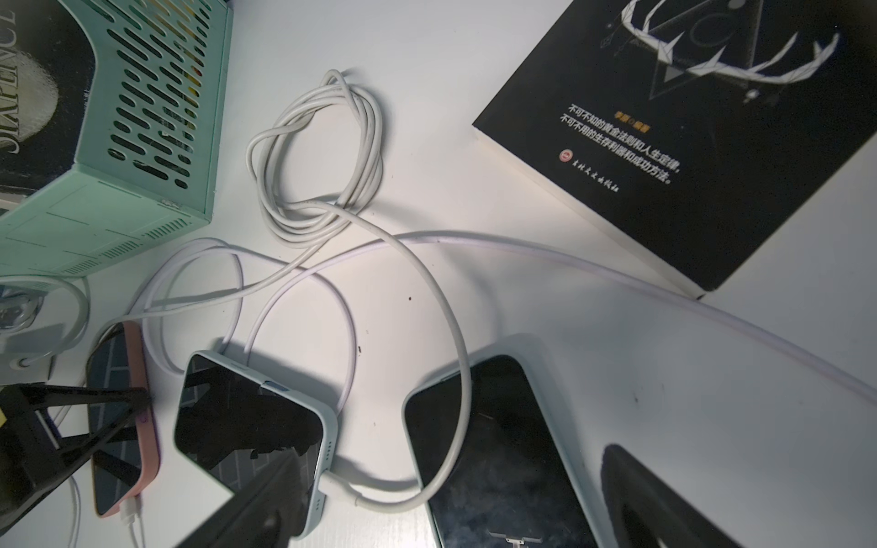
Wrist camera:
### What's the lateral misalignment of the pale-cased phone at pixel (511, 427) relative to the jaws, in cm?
right by 3.2 centimetres

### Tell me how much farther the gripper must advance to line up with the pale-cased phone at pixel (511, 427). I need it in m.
0.040 metres

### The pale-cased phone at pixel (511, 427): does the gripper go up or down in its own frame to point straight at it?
down

